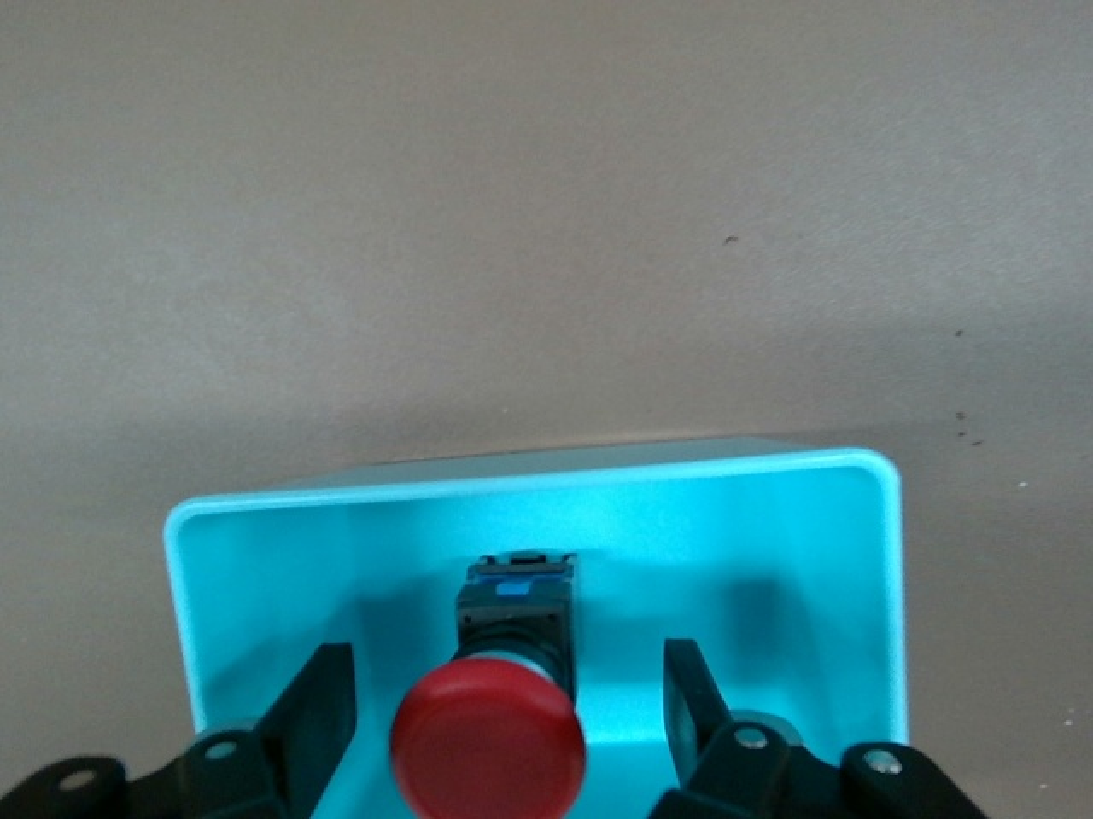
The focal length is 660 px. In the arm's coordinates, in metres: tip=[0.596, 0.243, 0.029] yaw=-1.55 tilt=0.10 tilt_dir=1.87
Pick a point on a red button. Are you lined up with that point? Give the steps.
Red button: pixel (487, 746)
Spot straight below the gripper: (510, 666)
Gap right in the image: about 0.003 m
Gap up in the image: about 0.006 m, after correcting for the viewing angle (in raw pixels, the point is below the landing spot)
Image right, in the arm's axes = (cos(yaw), sin(yaw)) = (cos(-1.55), sin(-1.55)) = (0.021, -1.000)
Image up, in the arm's axes = (-sin(yaw), cos(yaw)) = (1.000, 0.021)
Move = gap right * image right + gap up * image up = 0.003 * (0.021, -1.000) + 0.006 * (1.000, 0.021) = (0.006, -0.003) m
Goal = tip + move = (0.596, 0.243) + (0.006, -0.003) = (0.602, 0.240) m
Length of the move = sqrt(0.006^2 + (-0.003)^2) = 0.007 m
Lined up (within 0.02 m)? 0.007 < 0.02, so yes
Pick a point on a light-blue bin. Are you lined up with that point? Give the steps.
Light-blue bin: pixel (803, 565)
Spot straight below the gripper: (510, 666)
Gap right in the image: about 0.075 m
Gap up in the image: about 0.020 m
Image right, in the arm's axes = (cos(yaw), sin(yaw)) = (cos(-1.55), sin(-1.55)) = (0.021, -1.000)
Image up, in the arm's axes = (-sin(yaw), cos(yaw)) = (1.000, 0.021)
Move = gap right * image right + gap up * image up = 0.075 * (0.021, -1.000) + 0.020 * (1.000, 0.021) = (0.022, -0.075) m
Goal = tip + move = (0.596, 0.243) + (0.022, -0.075) = (0.618, 0.168) m
Length of the move = sqrt(0.022^2 + (-0.075)^2) = 0.078 m
Lined up (within 0.02 m)? 0.078 >= 0.02, so no
